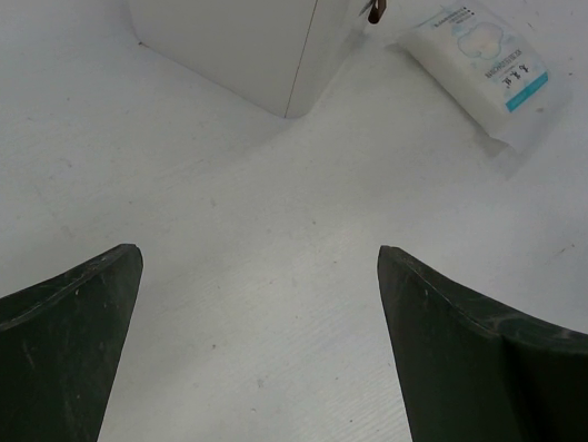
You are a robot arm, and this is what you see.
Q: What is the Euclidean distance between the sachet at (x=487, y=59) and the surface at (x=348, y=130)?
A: Approximately 6.0 inches.
